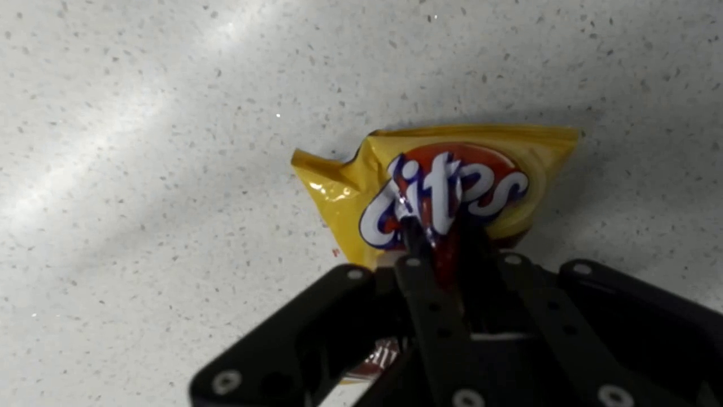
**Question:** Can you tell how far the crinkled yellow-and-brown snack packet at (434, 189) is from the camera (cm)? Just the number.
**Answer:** 14.7

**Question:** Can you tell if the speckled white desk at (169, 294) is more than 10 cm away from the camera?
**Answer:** Yes

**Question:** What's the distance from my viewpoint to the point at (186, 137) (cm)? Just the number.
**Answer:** 19.1

